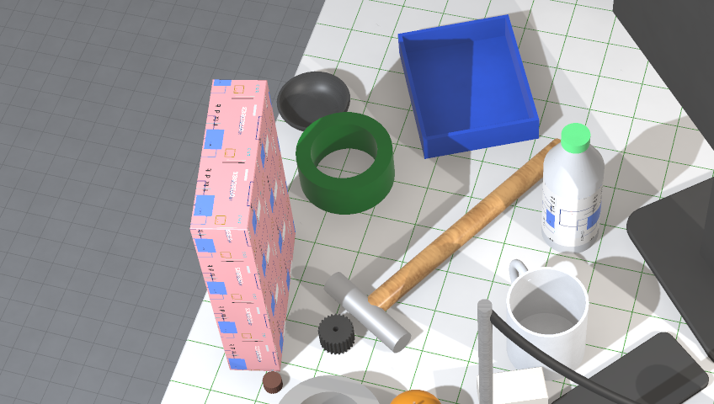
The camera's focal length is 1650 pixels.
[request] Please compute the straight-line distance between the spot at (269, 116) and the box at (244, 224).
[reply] 0.5 feet
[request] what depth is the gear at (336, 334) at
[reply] 5.8 feet
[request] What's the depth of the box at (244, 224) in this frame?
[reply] 5.1 feet
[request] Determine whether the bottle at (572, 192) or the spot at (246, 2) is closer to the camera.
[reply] The bottle at (572, 192)
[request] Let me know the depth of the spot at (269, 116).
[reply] 5.4 feet
